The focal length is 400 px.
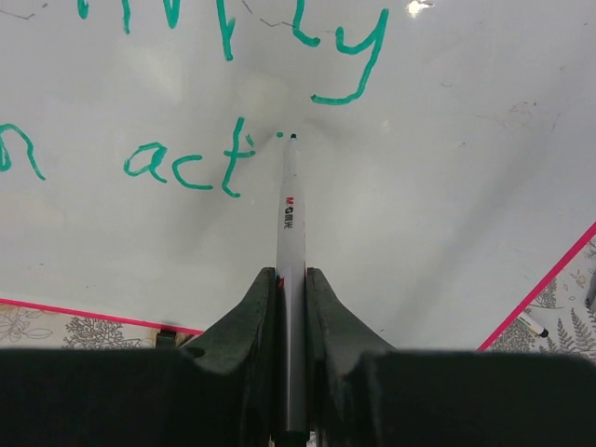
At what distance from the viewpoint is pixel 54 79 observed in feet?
0.63

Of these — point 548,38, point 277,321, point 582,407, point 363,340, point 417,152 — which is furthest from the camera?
point 417,152

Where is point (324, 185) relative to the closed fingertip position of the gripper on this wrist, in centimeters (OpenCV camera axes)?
(1.7, -4.1, 7.7)

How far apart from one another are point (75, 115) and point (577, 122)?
0.821ft

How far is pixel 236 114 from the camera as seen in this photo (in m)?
0.20

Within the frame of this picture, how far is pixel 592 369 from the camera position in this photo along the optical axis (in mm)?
34

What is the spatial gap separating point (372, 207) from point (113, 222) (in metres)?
0.16

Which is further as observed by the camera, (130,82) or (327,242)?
(327,242)

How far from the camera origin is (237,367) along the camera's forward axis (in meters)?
0.06

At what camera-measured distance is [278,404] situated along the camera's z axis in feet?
0.30

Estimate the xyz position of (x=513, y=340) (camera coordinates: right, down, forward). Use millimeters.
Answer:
(207, 112, 385)

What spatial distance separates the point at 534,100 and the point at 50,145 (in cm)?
24.8

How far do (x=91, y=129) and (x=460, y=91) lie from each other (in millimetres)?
185

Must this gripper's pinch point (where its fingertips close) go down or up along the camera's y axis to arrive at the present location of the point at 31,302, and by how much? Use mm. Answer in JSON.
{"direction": "down", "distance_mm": 41}

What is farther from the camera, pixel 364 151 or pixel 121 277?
pixel 121 277

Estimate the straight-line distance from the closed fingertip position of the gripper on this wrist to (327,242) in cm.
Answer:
10.7

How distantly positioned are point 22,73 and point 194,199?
102mm

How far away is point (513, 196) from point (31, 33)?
0.26 metres

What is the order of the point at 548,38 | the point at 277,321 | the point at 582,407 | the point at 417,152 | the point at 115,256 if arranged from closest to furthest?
1. the point at 582,407
2. the point at 277,321
3. the point at 548,38
4. the point at 417,152
5. the point at 115,256

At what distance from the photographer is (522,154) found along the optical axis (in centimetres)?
20.9

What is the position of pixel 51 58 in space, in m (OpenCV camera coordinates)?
(-0.115, -0.077, 0.185)

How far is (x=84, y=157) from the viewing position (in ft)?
0.72

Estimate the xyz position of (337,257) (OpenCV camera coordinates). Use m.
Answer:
(0.026, 0.022, 0.263)

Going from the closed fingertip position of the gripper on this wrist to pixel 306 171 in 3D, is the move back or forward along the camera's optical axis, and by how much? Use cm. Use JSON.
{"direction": "forward", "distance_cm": 7.1}

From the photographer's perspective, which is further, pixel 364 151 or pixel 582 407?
pixel 364 151

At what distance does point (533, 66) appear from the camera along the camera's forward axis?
0.18 meters

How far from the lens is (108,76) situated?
0.622 feet
